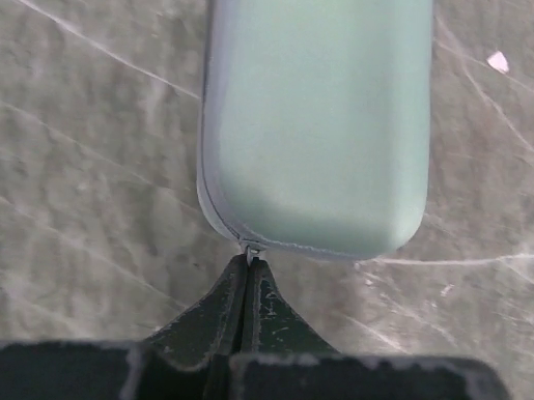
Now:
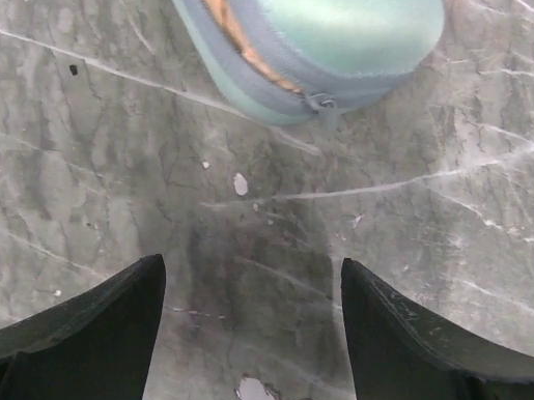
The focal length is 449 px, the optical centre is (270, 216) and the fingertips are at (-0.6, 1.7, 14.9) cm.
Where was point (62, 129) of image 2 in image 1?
[178, 167]
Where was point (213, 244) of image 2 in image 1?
[314, 297]
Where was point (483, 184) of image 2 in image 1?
out of view
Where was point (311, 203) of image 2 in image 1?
[408, 269]
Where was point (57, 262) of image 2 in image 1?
[160, 298]
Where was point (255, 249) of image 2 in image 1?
[353, 305]
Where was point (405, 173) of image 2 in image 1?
[492, 251]
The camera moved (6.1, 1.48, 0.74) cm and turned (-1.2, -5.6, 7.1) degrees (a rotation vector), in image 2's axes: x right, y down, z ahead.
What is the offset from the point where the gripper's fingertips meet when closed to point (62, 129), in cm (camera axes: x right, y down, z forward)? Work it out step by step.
In image 1: (178, 167)
Lens distortion: small
With the camera's turn undone = (178, 167) rotated by (1.2, 5.6, -7.1) degrees = (217, 167)
Shift in x = 217 − 62 = 155 px
Pixels from centre = 217 − 270 = -53 px
Depth = (focal length × move right − pixels from centre × move ahead) / shift = (449 × 6.1 − (-53) × 0.74) / 155 = (2738.9 − (-39.22)) / 155 = 2778.12 / 155 = 17.9 cm
Right of the camera = (x − centre x) × depth / focal length = (62 − 270) × 17.9 / 449 = -8.3 cm
Down from the camera = (y − centre y) × depth / focal length = (129 − 216) × 17.9 / 449 = -3.5 cm
From the fingertips = (right, down, depth) − fingertips = (-8.3, -3.5, 17.9) − (-0.6, 1.7, 14.9) = (-7.7, -5.2, 3.0) cm
Between the fingers? no
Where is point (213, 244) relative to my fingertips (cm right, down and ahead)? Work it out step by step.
In image 1: (314, 297)
Lens distortion: small
With the camera's turn undone = (314, 297) rotated by (1.2, 5.6, -7.1) degrees = (368, 280)
Shift in x = 368 − 213 = 155 px
Pixels from centre = 368 − 270 = 98 px
Depth = (focal length × move right − pixels from centre × move ahead) / shift = (449 × 6.1 − 98 × 0.74) / 155 = (2738.9 − 72.52) / 155 = 2666.38 / 155 = 17.2 cm
Right of the camera = (x − centre x) × depth / focal length = (213 − 270) × 17.2 / 449 = -2.2 cm
Down from the camera = (y − centre y) × depth / focal length = (244 − 216) × 17.2 / 449 = 1.1 cm
From the fingertips = (right, down, depth) − fingertips = (-2.2, 1.1, 17.2) − (-0.6, 1.7, 14.9) = (-1.6, -0.6, 2.3) cm
Between the fingers? no
